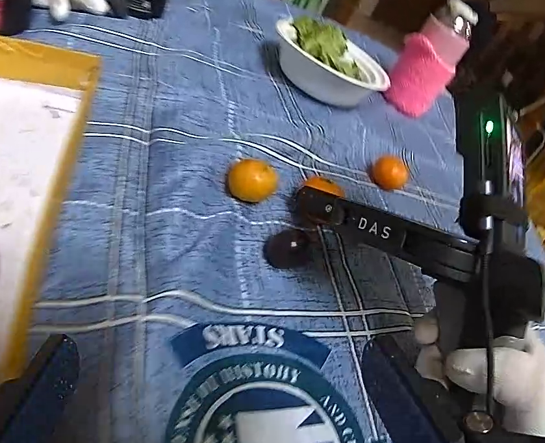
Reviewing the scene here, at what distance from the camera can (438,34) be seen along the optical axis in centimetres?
47.2

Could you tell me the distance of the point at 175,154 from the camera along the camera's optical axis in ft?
0.93

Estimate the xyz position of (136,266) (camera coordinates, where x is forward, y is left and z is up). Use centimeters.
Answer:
(21.2, 7.5, -2.5)

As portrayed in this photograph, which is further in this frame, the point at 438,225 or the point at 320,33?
the point at 320,33

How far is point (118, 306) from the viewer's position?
18.4 cm

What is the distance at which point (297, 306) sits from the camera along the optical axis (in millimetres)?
248

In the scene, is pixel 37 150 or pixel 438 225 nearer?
pixel 37 150

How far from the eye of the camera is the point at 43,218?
20.4cm

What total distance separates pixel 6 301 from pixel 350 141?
1.145 feet

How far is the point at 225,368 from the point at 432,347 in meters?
0.12

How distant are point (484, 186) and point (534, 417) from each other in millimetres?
127

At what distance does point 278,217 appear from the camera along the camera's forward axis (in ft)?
0.95

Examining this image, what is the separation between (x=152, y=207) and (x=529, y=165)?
7.798 feet

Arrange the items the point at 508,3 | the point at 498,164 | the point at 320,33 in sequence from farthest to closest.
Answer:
the point at 508,3 → the point at 320,33 → the point at 498,164

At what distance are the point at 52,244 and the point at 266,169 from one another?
15.1cm

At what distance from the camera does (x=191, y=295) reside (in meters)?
0.20

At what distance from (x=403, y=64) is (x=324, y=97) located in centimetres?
17.8

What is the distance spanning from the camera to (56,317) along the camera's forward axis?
17.2cm

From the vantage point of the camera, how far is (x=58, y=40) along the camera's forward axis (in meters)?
0.32

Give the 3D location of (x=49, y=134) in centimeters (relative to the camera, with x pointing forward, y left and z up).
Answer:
(24.5, 15.6, 6.3)

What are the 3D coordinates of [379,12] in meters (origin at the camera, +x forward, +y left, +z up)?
(4.131, -1.326, 2.442)

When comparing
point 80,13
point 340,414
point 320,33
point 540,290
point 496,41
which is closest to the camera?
point 540,290

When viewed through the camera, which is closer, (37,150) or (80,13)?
(37,150)
